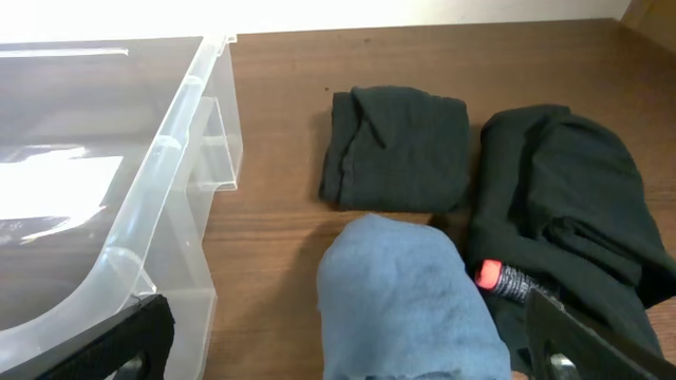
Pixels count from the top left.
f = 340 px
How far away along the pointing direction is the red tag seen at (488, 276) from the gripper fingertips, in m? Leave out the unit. 0.091
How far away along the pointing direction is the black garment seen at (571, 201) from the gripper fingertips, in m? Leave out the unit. 0.137
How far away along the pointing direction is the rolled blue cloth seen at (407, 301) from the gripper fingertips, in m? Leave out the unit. 0.057
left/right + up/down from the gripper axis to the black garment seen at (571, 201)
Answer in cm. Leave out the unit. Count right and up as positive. [16.1, -3.3]
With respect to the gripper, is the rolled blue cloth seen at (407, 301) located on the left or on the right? right
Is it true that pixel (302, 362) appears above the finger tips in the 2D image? no
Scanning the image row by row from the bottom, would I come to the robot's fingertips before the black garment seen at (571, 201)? yes
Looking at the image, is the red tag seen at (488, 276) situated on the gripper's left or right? right
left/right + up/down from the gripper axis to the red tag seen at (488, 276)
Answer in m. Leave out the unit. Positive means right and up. [0.090, -0.060]
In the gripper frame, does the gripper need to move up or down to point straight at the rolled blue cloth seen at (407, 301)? down
